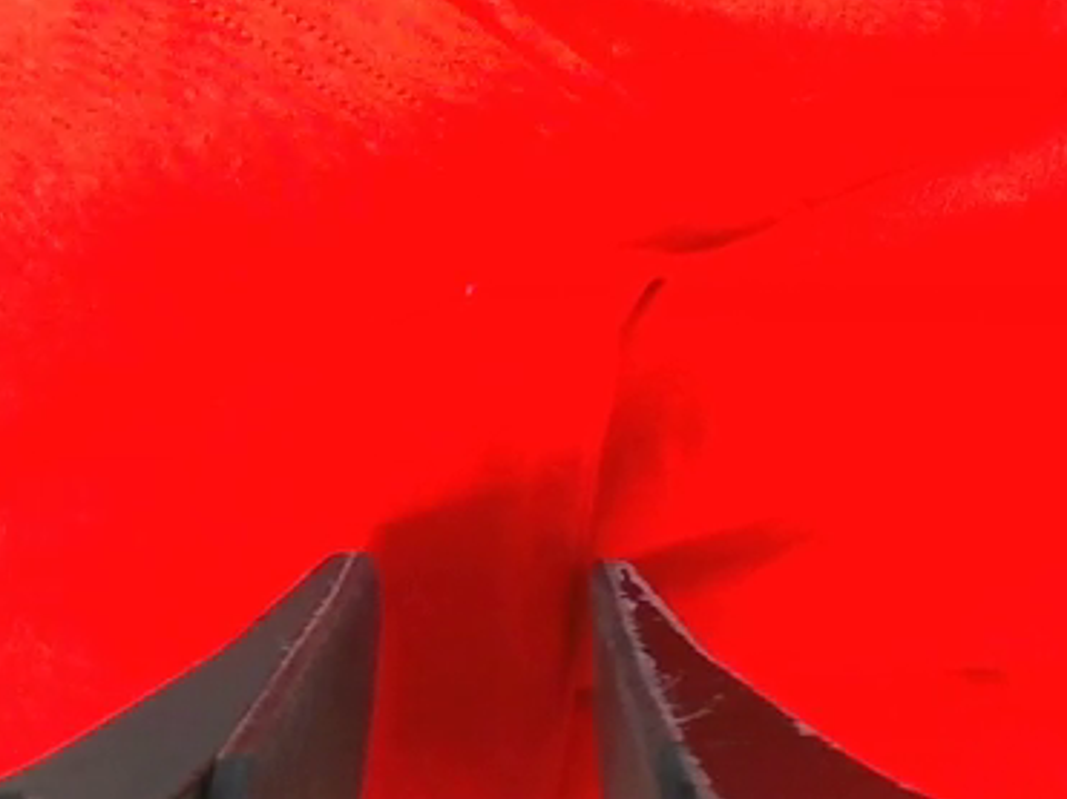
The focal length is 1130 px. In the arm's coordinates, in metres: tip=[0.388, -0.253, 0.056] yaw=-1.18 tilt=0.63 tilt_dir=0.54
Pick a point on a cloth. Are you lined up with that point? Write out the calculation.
Cloth: at (821, 162)
Going straight down, the gripper lands at: (495, 539)
Gap right in the image ≈ 0.047 m
Gap up in the image ≈ 0.054 m
Image right, in the arm's axes = (cos(yaw), sin(yaw)) = (cos(-1.18), sin(-1.18)) = (0.381, -0.925)
Image up, in the arm's axes = (-sin(yaw), cos(yaw)) = (0.925, 0.381)
Move = gap right · image right + gap up · image up = 0.047 · (0.381, -0.925) + 0.054 · (0.925, 0.381) = (0.068, -0.023) m
Target = tip + move = (0.388, -0.253) + (0.068, -0.023) = (0.456, -0.276) m
Length of the move = √(0.068² + (-0.023)²) = 0.072 m
Lined up (within 0.02 m)? 0.072 ≥ 0.02, so no
